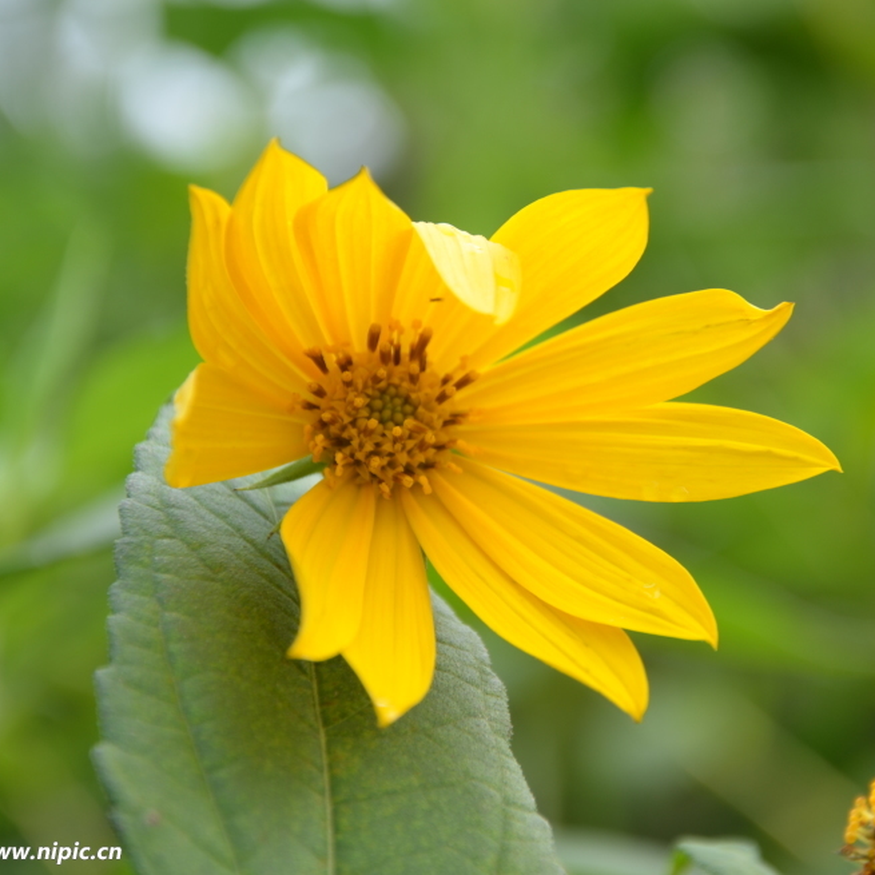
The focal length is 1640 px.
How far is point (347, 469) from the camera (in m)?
0.16
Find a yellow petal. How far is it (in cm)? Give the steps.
Position in the image: (656, 453)
Opposite edges: (470, 449), (834, 458)
Apparent span = √((834 - 470)² + (458 - 449)²) = 364 px
Actual span ≈ 3.5 cm
Depth = focal length × actual span / apparent span = 1640 × 3.5 / 364 = 15.8 cm
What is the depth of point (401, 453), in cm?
16.1
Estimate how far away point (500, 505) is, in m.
0.16
